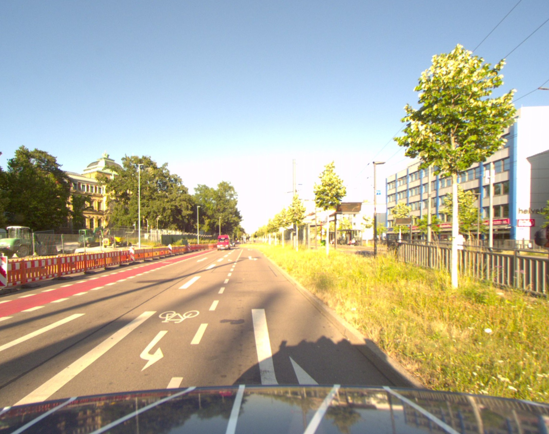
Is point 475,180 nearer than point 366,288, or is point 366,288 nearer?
point 366,288

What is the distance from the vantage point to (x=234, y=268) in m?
15.7

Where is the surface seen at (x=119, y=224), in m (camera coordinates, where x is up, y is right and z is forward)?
(-2.11, -42.20, 71.41)

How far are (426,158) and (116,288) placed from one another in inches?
411

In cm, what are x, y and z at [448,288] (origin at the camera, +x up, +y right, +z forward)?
(-157, 366, 637)

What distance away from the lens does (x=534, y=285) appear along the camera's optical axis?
6226mm

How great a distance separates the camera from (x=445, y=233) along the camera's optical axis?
57640 mm

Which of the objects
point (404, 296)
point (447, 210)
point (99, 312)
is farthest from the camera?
point (447, 210)

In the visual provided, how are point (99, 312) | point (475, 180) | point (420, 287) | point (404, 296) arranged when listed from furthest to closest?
point (475, 180), point (420, 287), point (404, 296), point (99, 312)

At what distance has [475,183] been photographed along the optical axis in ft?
166

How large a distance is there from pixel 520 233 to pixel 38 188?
237 ft

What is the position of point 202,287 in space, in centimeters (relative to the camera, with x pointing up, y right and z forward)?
(-251, -259, 951)

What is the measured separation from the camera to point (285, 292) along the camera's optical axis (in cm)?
839

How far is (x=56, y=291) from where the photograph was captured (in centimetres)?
936

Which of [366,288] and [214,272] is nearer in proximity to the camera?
[366,288]

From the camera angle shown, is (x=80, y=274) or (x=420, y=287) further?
(x=80, y=274)

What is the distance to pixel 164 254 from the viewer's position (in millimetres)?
28125

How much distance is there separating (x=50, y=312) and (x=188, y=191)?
66.7m

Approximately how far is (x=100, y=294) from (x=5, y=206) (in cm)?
4147

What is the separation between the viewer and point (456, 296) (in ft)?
20.6

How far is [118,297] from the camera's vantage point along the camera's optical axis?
26.0ft

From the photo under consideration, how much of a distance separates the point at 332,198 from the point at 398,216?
78.1 feet

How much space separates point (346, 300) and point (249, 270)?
27.4ft
